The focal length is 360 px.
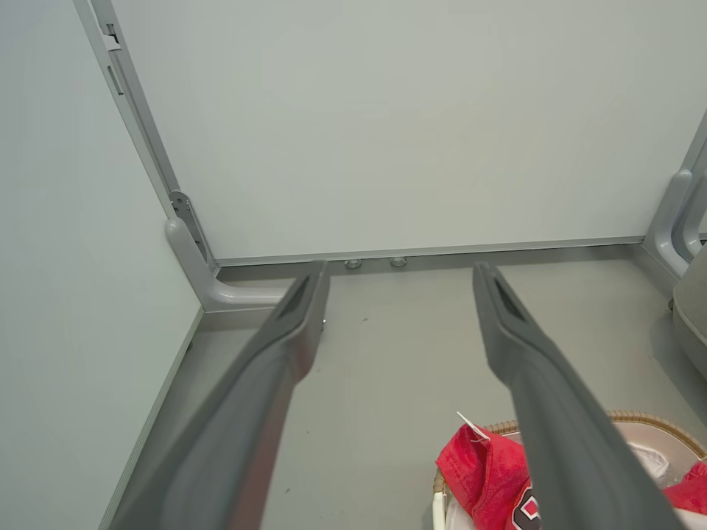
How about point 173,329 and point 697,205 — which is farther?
point 697,205

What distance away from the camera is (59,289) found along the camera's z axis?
366 mm

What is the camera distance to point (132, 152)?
47.9 centimetres

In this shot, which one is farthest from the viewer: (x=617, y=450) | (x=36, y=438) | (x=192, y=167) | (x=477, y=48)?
(x=192, y=167)

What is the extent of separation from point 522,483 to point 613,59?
61.1 centimetres

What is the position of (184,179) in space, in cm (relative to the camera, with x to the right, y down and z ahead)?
(-29.0, -14.9, 64.4)

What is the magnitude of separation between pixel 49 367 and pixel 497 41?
2.186 ft

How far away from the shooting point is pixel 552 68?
20.30 inches

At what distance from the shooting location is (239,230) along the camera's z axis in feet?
2.333

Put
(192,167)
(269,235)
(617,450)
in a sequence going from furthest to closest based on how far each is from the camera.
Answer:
(269,235), (192,167), (617,450)

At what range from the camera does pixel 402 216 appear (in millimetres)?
685

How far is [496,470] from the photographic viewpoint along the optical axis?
33.4 centimetres

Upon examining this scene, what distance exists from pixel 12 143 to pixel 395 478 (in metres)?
0.549

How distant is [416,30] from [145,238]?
18.57 inches

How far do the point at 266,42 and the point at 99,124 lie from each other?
24.4 centimetres

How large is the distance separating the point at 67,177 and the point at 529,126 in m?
0.632

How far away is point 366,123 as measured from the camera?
1.894 ft

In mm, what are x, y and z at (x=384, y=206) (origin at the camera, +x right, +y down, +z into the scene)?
(60, -111, 673)

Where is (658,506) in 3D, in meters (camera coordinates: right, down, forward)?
(0.044, 0.035, 0.047)

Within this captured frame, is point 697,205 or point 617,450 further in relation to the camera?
point 697,205

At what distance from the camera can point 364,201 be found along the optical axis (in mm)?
668

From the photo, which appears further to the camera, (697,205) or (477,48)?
(697,205)

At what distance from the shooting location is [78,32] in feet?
1.262
